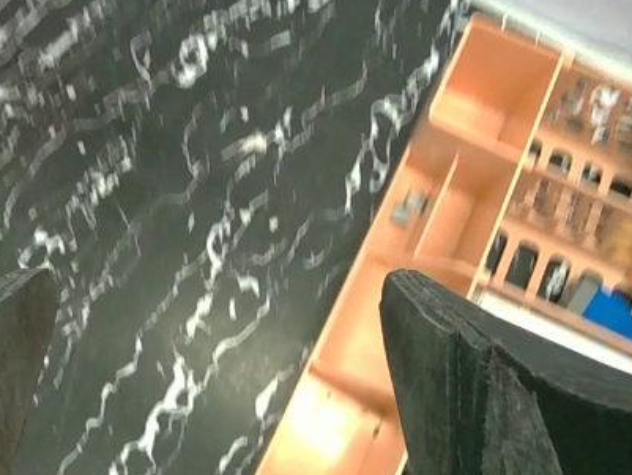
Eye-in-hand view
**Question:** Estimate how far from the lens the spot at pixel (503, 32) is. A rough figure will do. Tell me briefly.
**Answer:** The distance from the camera to the spot at pixel (503, 32) is 41 centimeters.

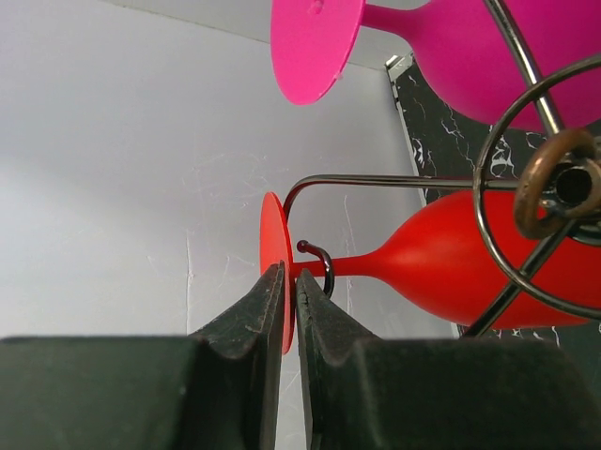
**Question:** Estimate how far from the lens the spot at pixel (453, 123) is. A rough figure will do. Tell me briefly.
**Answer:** The distance from the camera to the spot at pixel (453, 123) is 47 centimeters.

